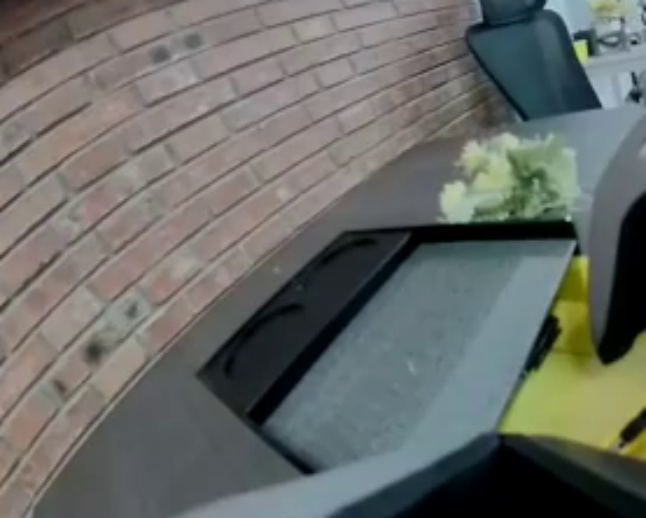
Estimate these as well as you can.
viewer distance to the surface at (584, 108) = 87.4 centimetres
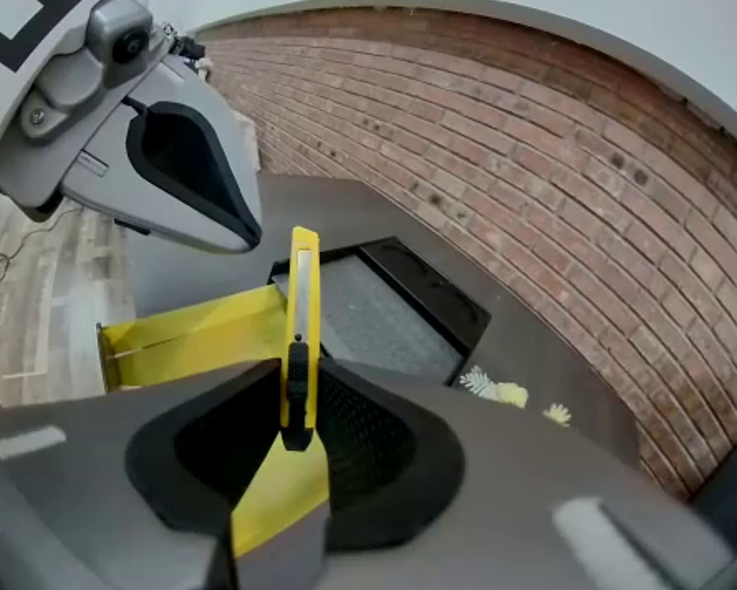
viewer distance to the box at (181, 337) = 22.1 centimetres
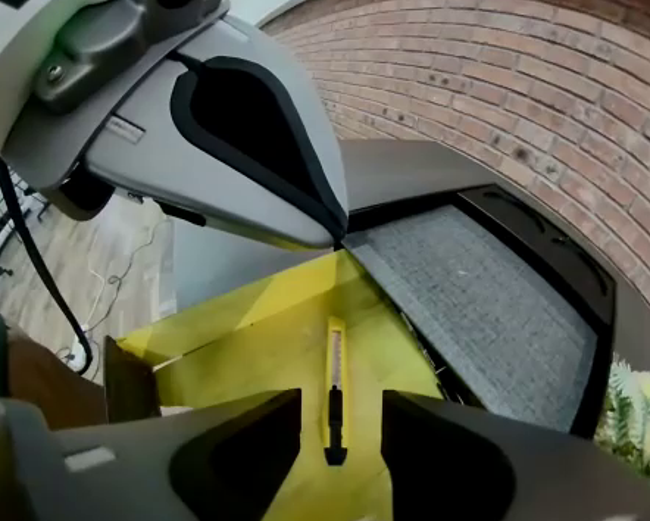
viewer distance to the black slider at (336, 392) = 13.1 centimetres
